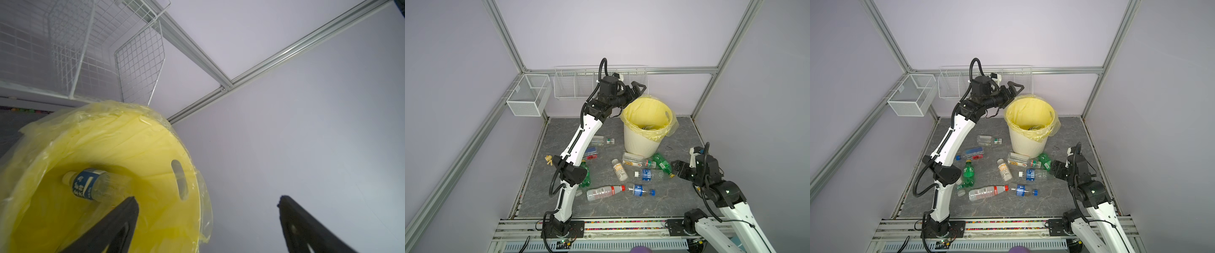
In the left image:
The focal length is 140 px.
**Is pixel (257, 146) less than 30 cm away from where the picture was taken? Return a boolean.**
False

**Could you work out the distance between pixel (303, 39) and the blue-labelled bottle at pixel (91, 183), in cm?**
68.5

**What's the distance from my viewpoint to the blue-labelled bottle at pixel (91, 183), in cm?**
27.4

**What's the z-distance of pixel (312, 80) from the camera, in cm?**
49.5

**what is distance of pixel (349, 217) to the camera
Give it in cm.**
44.6

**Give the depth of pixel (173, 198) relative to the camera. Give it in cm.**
31.6

